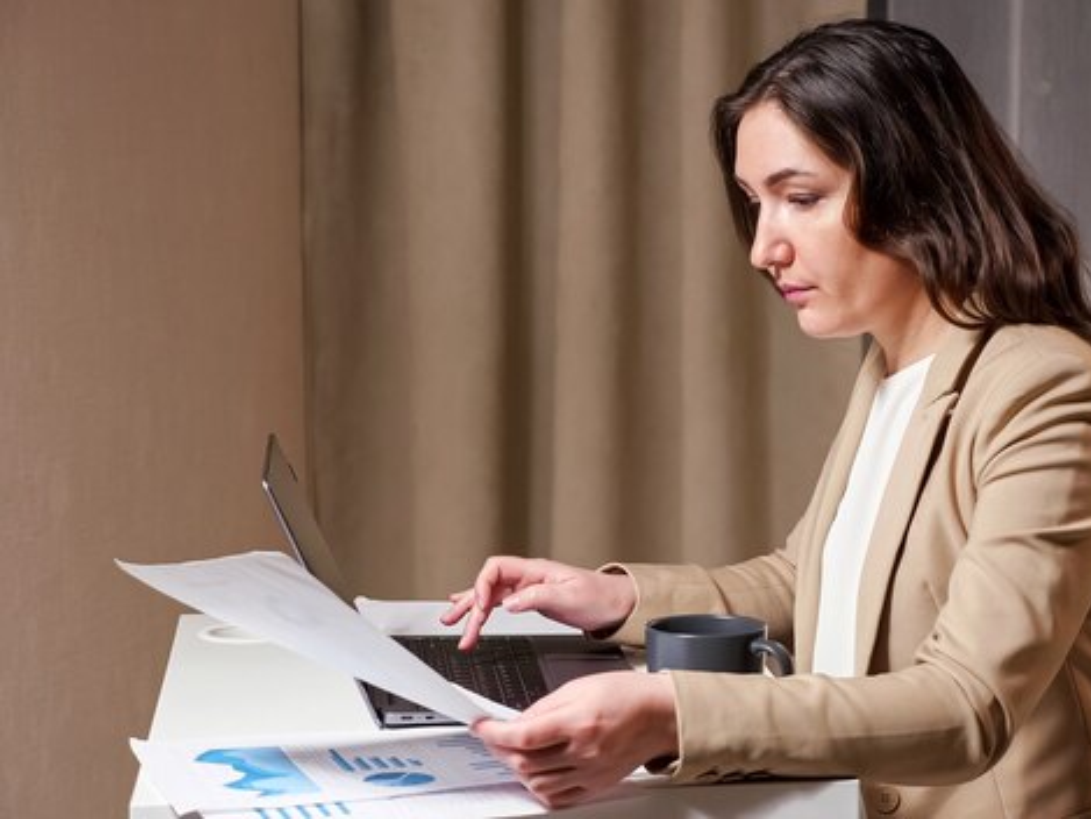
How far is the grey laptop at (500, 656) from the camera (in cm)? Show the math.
Edges: (264, 442), (627, 666)
Physical span ≈ 37.3 cm
Span in pixels = √((627 - 264)² + (666 - 442)²) = 427 px
Focal length ≈ 1910 px
Distance = focal length · physical span / span in pixels = 1910 · 37.3 / 427 = 166.8 cm
